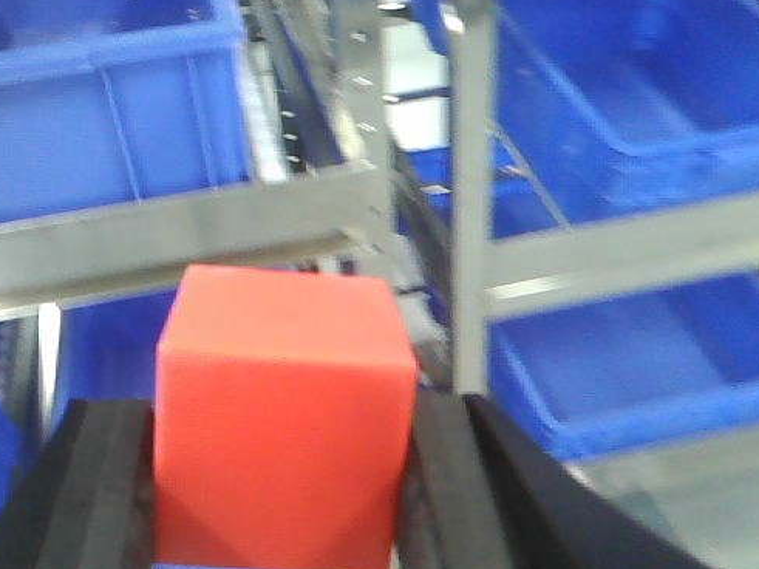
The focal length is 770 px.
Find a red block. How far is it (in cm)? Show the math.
Pixel: (282, 424)
Opposite edges: (155, 411), (411, 431)
Apparent size = sqrt((411 - 155)**2 + (431 - 411)**2) = 257 px
True size ~ 3.4 cm
Depth = focal length * true size / apparent size = 770 * 3.4 / 257 = 10.2 cm
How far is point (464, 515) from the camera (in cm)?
8.8
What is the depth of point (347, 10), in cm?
62.3
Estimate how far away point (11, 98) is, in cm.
60.1
